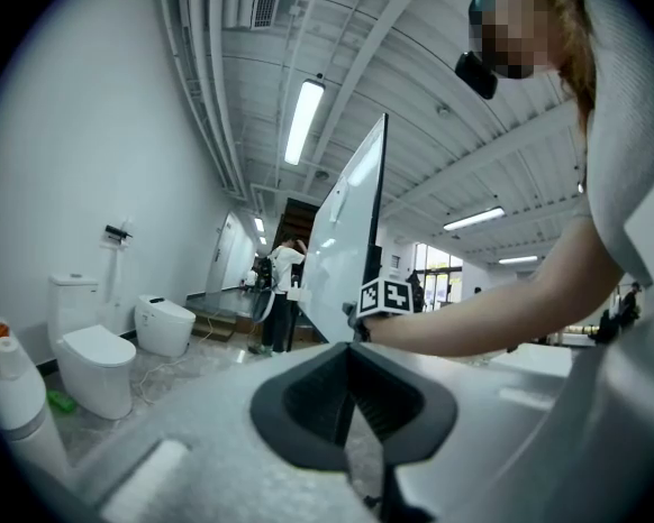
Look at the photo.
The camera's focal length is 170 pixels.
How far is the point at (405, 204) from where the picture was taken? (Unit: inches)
102
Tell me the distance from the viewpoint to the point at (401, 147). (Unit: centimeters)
169
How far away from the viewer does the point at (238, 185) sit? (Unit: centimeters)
283
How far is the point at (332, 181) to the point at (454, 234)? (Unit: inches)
111
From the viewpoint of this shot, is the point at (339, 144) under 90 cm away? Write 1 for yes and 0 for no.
0
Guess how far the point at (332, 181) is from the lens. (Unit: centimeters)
271
